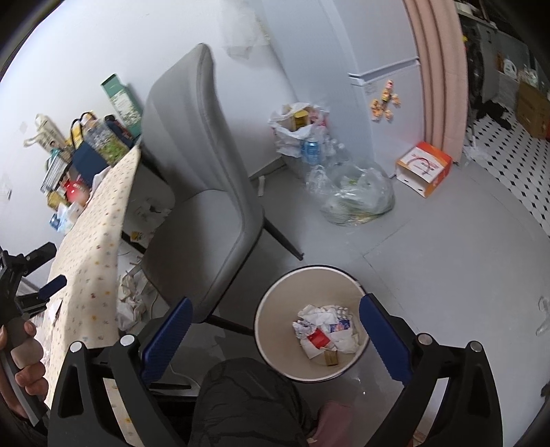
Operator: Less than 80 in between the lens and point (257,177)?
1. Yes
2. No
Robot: 1
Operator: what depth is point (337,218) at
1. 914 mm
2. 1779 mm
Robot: 1
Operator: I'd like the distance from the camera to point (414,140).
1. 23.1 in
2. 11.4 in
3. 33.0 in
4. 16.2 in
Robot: 3
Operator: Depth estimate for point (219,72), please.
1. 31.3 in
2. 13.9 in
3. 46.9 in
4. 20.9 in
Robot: 1
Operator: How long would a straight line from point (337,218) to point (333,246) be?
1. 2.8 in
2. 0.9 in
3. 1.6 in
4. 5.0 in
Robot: 4
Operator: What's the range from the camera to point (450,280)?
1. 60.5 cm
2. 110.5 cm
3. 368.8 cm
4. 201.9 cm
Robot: 1
